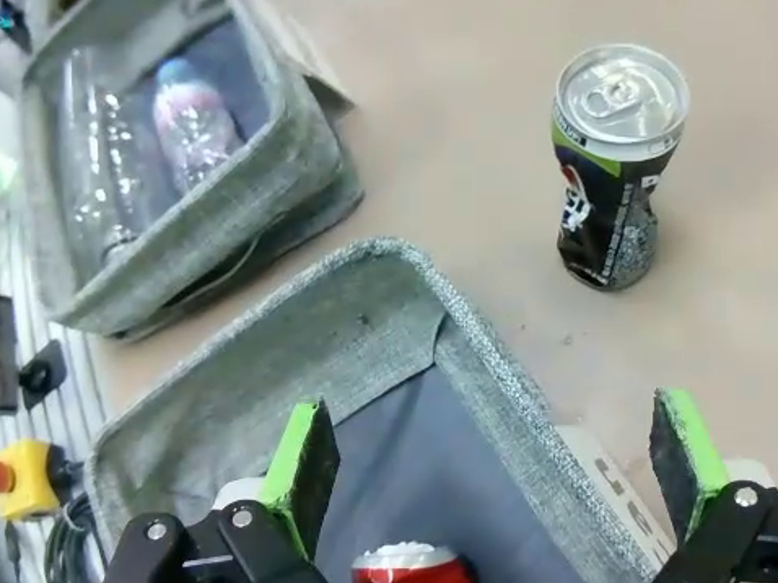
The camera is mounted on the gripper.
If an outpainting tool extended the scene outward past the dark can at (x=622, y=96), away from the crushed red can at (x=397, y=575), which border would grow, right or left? Right.
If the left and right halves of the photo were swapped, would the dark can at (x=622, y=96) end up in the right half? No.
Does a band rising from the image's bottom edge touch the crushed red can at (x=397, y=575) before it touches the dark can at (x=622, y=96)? Yes.
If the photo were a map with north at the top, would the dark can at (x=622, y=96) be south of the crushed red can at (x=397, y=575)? No.
